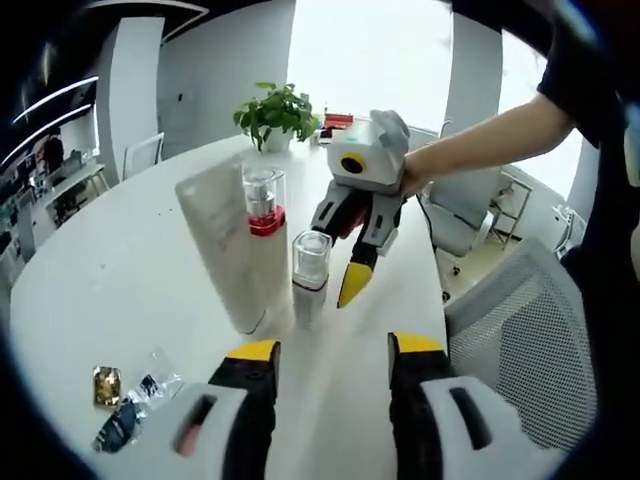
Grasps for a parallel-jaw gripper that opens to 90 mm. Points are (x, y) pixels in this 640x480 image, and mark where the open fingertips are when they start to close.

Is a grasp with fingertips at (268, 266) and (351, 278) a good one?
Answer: No

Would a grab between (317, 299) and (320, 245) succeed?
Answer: Yes

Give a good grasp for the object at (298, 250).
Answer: [[289, 295], [333, 250]]

